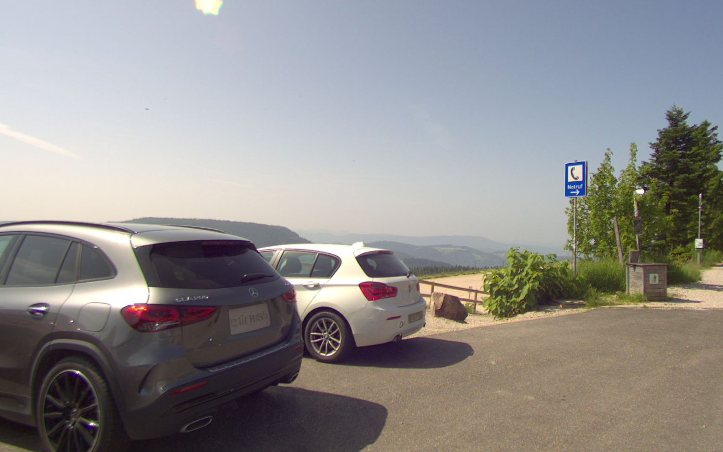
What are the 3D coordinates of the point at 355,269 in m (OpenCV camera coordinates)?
(-0.06, 0.52, 5.70)

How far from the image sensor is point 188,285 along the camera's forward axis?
10.1ft

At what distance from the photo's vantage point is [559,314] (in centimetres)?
946

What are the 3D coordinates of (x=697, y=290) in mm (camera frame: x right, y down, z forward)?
(9972, 1857, 13364)

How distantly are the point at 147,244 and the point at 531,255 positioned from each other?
9.99 meters

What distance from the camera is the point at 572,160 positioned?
39.7 ft

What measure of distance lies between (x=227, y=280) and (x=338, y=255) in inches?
101

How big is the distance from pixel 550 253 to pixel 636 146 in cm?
709

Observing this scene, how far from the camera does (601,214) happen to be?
16679 mm

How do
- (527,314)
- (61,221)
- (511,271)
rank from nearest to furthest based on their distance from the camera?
1. (61,221)
2. (527,314)
3. (511,271)

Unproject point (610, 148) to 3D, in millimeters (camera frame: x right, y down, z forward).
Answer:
(9196, -2745, 16751)

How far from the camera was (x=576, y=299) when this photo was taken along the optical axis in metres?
11.1

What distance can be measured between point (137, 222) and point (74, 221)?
0.46 metres

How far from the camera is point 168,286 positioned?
2.97 m

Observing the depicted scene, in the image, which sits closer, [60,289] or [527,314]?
[60,289]

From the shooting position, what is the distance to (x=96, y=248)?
3.34 metres

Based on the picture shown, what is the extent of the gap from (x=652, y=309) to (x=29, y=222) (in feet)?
35.6

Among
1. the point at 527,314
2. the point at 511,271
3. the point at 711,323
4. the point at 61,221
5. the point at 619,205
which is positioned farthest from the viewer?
the point at 619,205

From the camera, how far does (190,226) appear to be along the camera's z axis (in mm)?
4223

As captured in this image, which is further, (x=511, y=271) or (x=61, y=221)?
(x=511, y=271)

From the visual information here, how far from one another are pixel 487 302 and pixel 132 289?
9869 mm

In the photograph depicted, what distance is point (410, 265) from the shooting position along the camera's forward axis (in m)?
6.51

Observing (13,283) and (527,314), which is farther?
(527,314)
